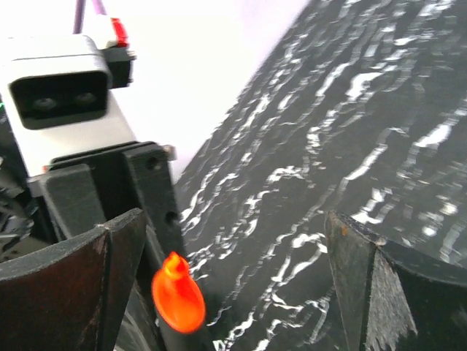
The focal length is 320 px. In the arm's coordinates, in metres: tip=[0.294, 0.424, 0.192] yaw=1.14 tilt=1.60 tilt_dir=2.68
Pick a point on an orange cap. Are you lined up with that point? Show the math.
Orange cap: pixel (176, 292)
Spot straight below the gripper: (402, 304)
Offset right in the image ~ -0.008 m
Offset up in the image ~ -0.039 m (measured parallel to the ground, though from here the point appears above the landing spot)
Image right, in the arm's axes = (cos(yaw), sin(yaw)) = (cos(1.14), sin(1.14)) = (0.418, 0.909)
Image up, in the arm's axes = (-sin(yaw), cos(yaw)) = (-0.909, 0.418)
Move = offset right * image right + offset up * image up = -0.008 * (0.418, 0.909) + (-0.039) * (-0.909, 0.418) = (0.032, -0.024) m
Target = tip + move = (0.294, 0.424) + (0.032, -0.024) = (0.326, 0.400) m
Distance to move = sqrt(0.032**2 + (-0.024)**2) = 0.040 m
Lined up (within 0.02 m)? 0.040 >= 0.02, so no
